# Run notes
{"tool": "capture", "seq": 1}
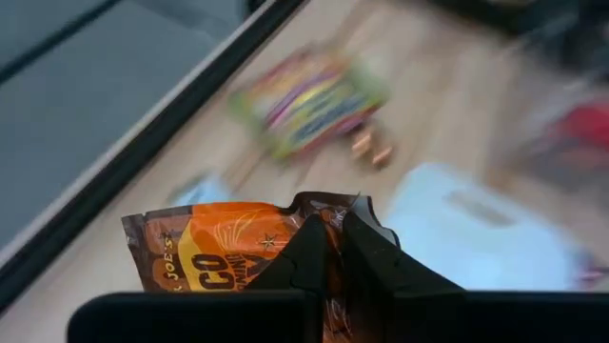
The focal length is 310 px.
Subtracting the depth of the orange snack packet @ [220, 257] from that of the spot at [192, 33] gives 1505 millimetres.
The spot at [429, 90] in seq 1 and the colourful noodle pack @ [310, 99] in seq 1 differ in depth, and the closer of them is the colourful noodle pack @ [310, 99] in seq 1.
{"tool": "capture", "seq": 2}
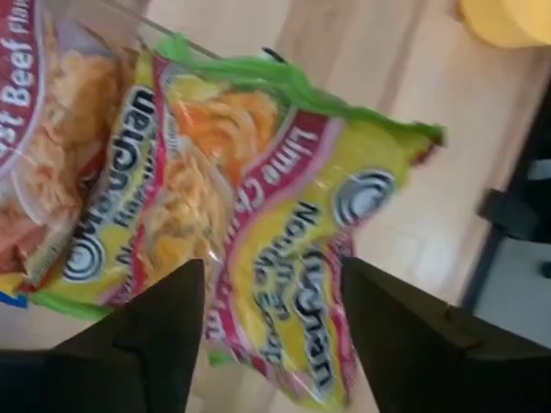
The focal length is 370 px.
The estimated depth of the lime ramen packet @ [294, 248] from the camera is 132 millimetres.
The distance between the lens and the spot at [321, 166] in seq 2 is 130 millimetres.
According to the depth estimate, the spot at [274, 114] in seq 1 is 321 millimetres from the camera.
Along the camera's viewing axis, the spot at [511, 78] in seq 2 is 330 millimetres out.
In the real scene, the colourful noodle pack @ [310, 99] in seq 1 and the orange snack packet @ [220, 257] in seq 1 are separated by 235 millimetres, point to point.
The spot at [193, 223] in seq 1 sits 125 millimetres from the camera.
